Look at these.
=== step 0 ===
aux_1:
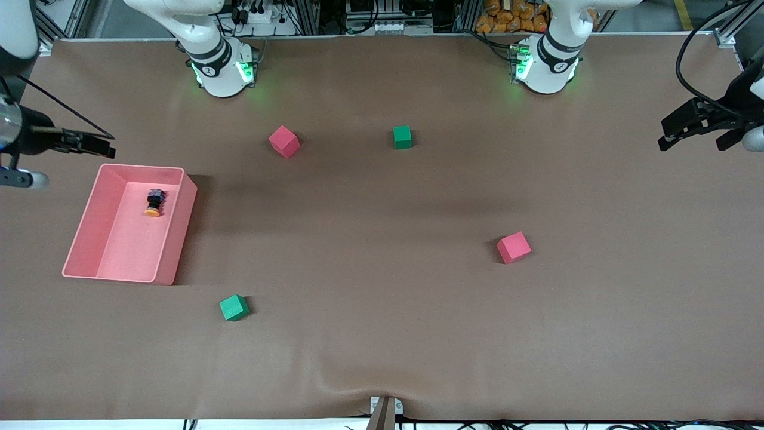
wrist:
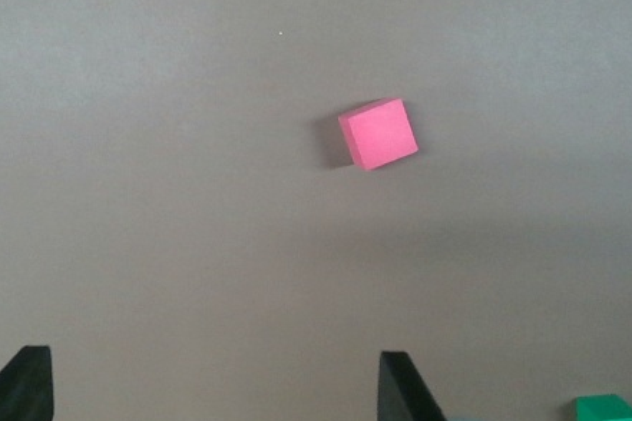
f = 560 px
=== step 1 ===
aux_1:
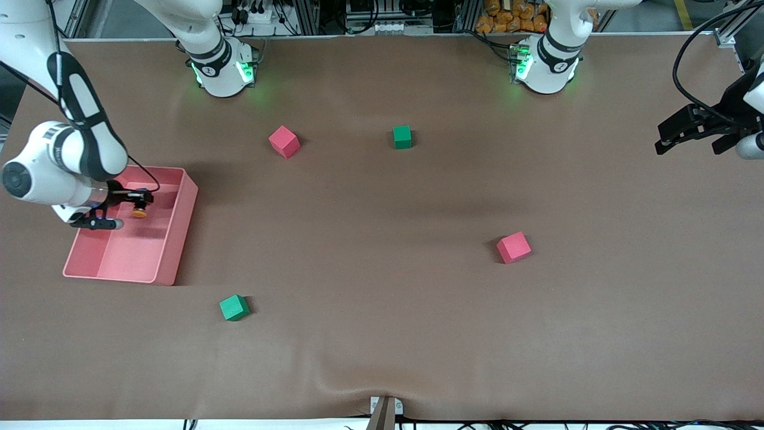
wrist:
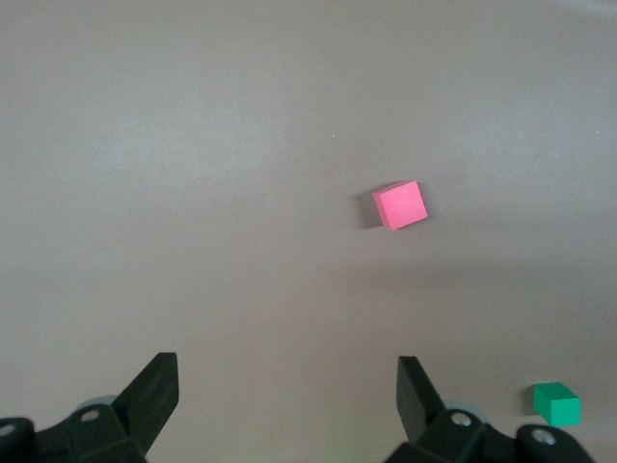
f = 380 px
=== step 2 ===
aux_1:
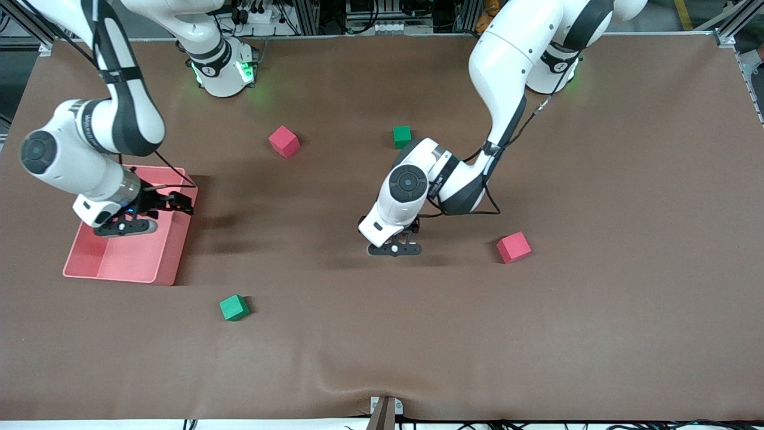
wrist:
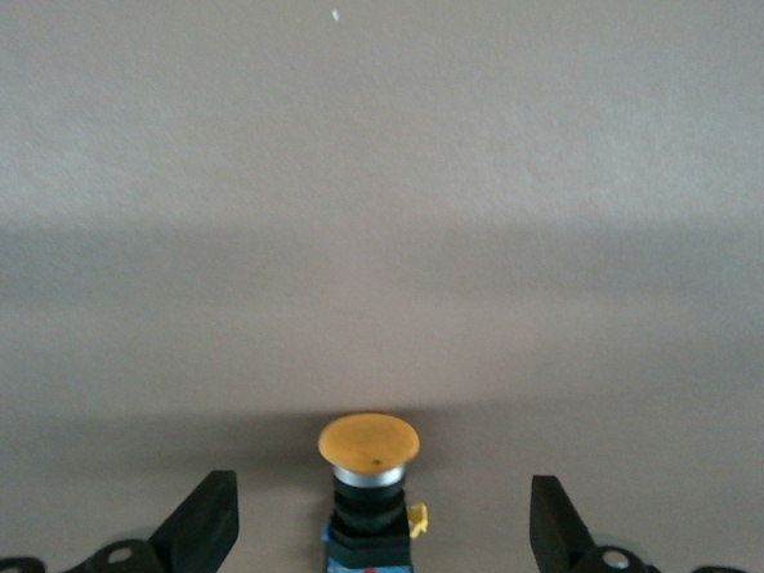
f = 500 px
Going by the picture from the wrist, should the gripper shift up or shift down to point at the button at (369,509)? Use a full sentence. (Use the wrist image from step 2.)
To point straight at the button at (369,509), the robot's hand shifts in its camera picture down.
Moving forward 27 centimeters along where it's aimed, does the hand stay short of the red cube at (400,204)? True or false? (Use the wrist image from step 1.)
True.
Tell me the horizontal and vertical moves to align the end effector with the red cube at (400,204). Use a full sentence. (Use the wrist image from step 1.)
Lining up the fingers on the red cube at (400,204) means moving them 14.4 centimeters right and 7.3 centimeters up.
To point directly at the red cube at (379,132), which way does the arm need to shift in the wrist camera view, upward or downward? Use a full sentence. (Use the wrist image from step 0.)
In my own camera frame, to point at the red cube at (379,132) I have to go up.
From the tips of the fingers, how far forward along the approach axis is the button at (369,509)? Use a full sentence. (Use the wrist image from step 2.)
Along the tool axis, the button at (369,509) sits beyond the tool tip by 2.5 centimeters.
